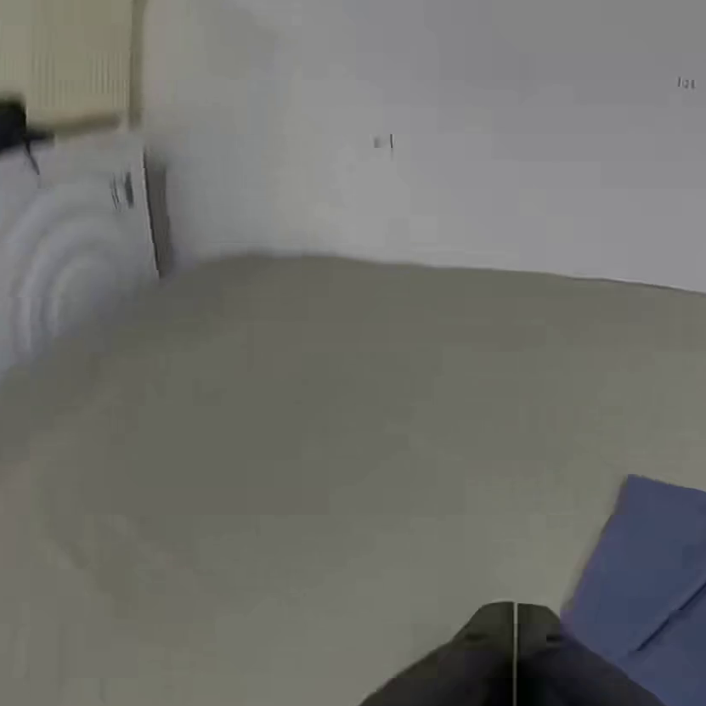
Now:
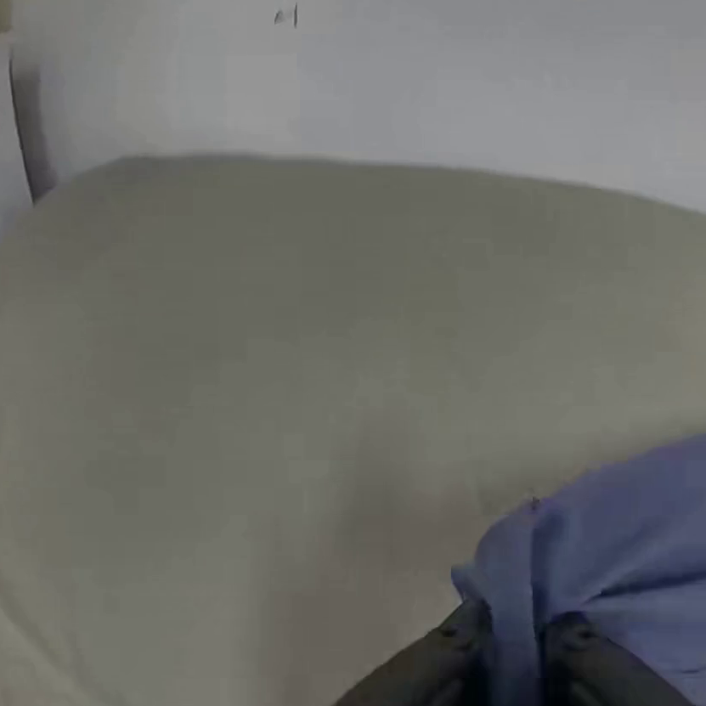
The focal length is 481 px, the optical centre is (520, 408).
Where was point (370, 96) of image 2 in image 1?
[455, 210]
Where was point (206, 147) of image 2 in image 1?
[314, 248]
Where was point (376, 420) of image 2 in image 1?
[461, 426]
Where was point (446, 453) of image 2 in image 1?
[514, 448]
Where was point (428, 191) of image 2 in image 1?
[505, 287]
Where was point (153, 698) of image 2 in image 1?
[250, 590]
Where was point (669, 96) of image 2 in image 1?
[705, 198]
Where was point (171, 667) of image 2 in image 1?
[272, 569]
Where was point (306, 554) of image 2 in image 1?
[399, 502]
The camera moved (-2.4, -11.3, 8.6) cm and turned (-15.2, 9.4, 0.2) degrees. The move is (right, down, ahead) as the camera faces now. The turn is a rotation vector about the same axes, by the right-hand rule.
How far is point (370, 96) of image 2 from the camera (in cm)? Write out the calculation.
In image 1: (455, 210)
Lens distortion: too large to triangulate
Estimated depth: about 73.1 cm
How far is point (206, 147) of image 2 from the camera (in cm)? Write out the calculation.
In image 1: (314, 248)
Lens distortion: too large to triangulate
Estimated depth: about 72.9 cm
